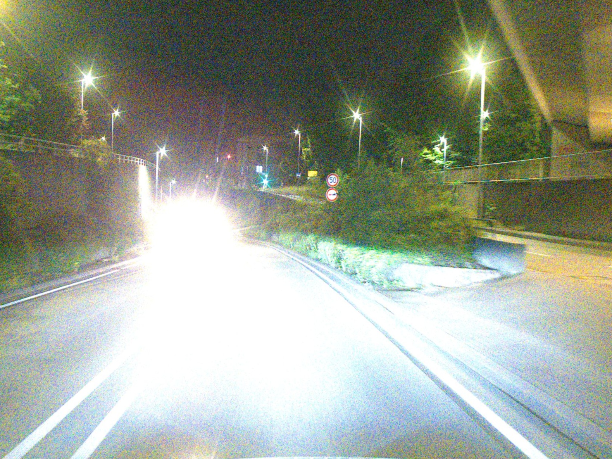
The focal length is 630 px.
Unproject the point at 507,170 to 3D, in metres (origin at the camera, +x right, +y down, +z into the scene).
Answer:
(12.91, -3.62, 40.35)

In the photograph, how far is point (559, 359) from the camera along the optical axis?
6.47 metres

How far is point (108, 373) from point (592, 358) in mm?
4944

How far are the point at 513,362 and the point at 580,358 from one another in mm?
688

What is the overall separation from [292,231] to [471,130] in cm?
2493

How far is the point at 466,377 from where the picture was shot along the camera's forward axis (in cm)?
635

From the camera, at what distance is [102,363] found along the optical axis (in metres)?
6.94

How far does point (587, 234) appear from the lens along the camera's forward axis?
2436cm

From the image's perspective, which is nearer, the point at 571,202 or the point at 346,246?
the point at 346,246

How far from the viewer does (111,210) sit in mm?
26688

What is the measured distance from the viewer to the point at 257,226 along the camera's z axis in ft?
221

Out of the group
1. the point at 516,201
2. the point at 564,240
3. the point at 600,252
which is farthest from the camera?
the point at 516,201

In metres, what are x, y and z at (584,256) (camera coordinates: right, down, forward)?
(8.10, 0.74, 18.37)

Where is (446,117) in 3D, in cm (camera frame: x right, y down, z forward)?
(1218, -926, 5444)

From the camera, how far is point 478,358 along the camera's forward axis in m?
6.83

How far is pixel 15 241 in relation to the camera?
46.1ft

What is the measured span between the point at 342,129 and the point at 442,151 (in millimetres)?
26159

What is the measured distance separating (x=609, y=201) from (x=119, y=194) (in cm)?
2287

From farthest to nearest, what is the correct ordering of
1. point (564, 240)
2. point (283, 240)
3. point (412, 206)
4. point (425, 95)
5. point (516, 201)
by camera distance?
point (425, 95)
point (283, 240)
point (516, 201)
point (564, 240)
point (412, 206)

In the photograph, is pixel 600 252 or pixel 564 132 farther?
pixel 564 132

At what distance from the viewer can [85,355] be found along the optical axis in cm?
737

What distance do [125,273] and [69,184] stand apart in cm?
595

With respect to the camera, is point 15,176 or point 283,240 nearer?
point 15,176
